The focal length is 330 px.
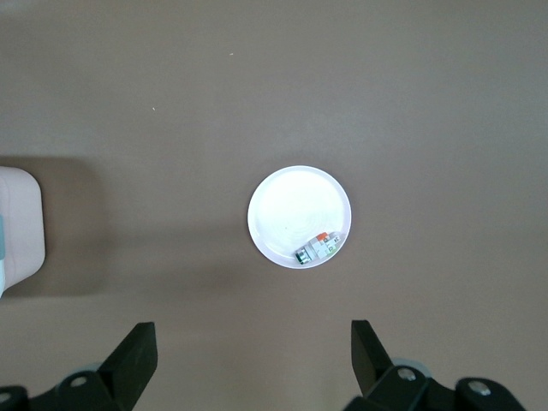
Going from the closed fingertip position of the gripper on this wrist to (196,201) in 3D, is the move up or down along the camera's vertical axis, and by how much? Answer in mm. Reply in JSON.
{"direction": "up", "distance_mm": 69}

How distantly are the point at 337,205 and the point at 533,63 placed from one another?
0.432 metres

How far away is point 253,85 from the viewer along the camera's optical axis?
0.586m

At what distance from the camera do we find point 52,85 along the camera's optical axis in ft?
1.901

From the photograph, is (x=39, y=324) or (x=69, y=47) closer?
(x=69, y=47)

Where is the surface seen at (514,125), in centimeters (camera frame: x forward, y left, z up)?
(60.0, -43.6, 14.9)

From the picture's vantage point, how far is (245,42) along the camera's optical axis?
57.9 cm

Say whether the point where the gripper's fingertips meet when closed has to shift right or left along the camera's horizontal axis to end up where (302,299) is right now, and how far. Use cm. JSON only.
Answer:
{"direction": "right", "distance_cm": 6.1}

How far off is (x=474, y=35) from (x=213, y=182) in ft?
1.757

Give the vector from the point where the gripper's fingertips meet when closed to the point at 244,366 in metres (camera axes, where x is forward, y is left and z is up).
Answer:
(0.470, 0.050, -0.248)

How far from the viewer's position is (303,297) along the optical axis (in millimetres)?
624

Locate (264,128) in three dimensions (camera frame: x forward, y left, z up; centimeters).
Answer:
(59.3, 2.1, 14.1)

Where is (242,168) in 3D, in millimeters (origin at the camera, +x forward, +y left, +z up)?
(599, 60, 70)

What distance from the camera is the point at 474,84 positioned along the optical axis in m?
0.592

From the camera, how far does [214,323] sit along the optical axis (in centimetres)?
62.5

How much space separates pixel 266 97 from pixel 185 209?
249 mm

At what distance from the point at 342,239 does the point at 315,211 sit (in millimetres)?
69

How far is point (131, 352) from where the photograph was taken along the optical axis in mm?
123

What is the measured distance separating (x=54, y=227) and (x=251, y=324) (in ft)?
1.329

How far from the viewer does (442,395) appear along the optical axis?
101 millimetres

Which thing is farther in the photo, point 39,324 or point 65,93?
point 39,324

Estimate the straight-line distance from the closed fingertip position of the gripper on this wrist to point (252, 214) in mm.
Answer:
436

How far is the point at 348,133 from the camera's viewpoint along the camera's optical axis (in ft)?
1.958

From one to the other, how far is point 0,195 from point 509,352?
916mm
